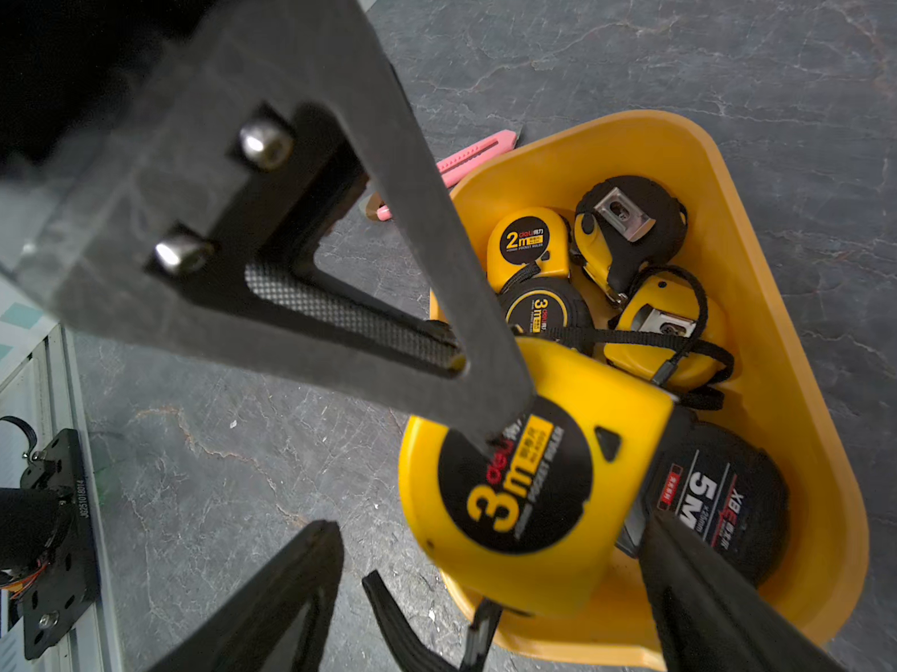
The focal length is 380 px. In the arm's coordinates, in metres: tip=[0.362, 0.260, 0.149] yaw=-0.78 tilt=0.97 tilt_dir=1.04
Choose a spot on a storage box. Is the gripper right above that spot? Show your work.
Storage box: pixel (781, 367)
Spot straight below the gripper: (492, 549)
Gap right in the picture: about 0.097 m
Gap up in the picture: about 0.061 m
Picture right, in the arm's axes = (cos(yaw), sin(yaw)) = (cos(-0.78), sin(-0.78)) = (0.711, -0.703)
Picture up, in the arm's axes = (-sin(yaw), cos(yaw)) = (0.703, 0.711)
Move = gap right * picture right + gap up * picture up = 0.097 * (0.711, -0.703) + 0.061 * (0.703, 0.711) = (0.112, -0.025) m
New position = tip + move = (0.362, 0.260) + (0.112, -0.025) = (0.474, 0.235) m
Length of the move = sqrt(0.112^2 + (-0.025)^2) = 0.115 m
Lined up (within 0.02 m)? 0.115 >= 0.02, so no
